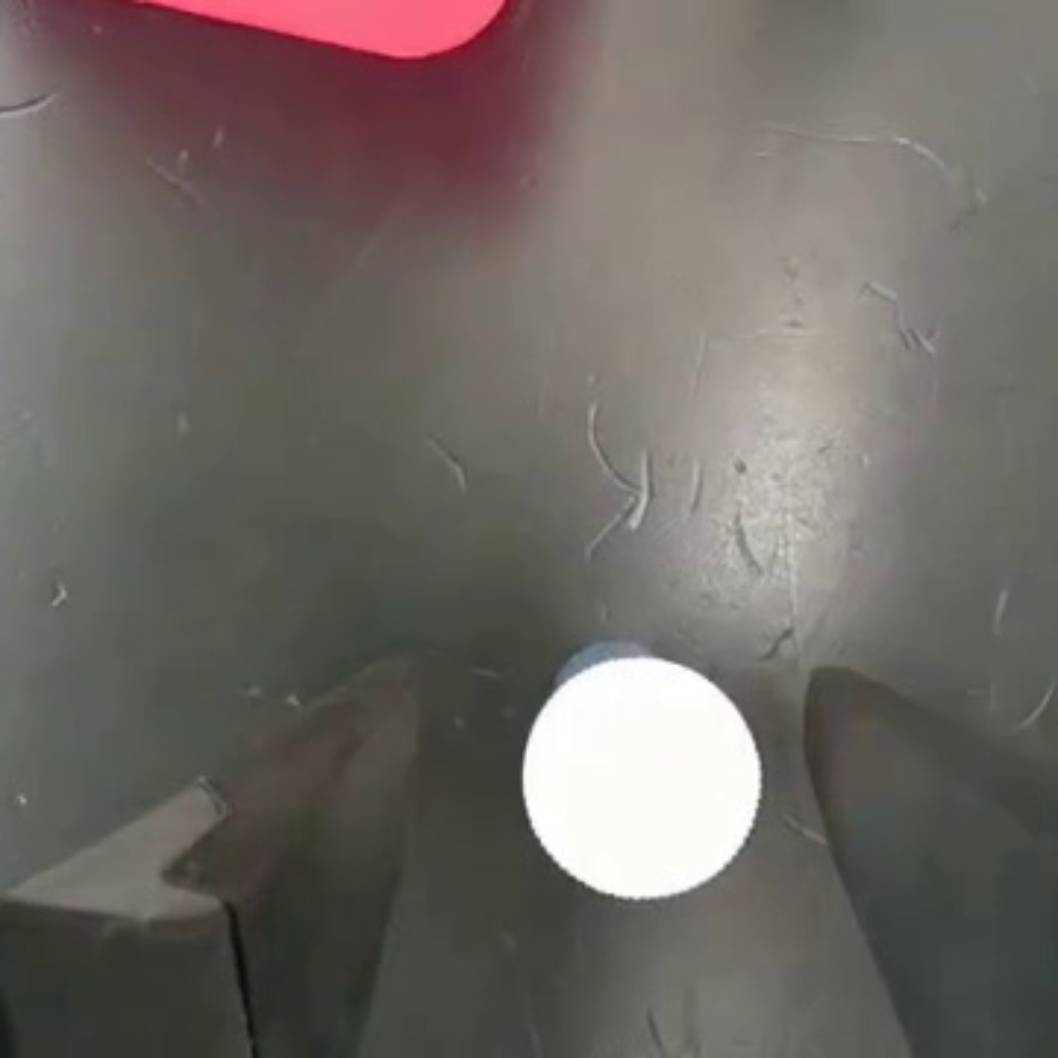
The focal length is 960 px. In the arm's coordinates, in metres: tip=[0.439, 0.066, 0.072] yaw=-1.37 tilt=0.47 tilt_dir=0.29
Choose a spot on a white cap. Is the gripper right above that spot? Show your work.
White cap: pixel (642, 774)
Spot straight below the gripper: (616, 703)
Offset right in the image ≈ 0.003 m
Offset up in the image ≈ -0.008 m
Image right, in the arm's axes = (cos(yaw), sin(yaw)) = (cos(-1.37), sin(-1.37)) = (0.199, -0.980)
Image up, in the arm's axes = (-sin(yaw), cos(yaw)) = (0.980, 0.199)
Move = offset right × image right + offset up × image up = 0.003 × (0.199, -0.980) + (-0.008) × (0.980, 0.199) = (-0.007, -0.005) m
Goal = tip + move = (0.439, 0.066) + (-0.007, -0.005) = (0.432, 0.061) m
Distance to move = √((-0.007)² + (-0.005)²) = 0.009 m
Lined up (within 0.02 m)? 0.009 < 0.02, so yes
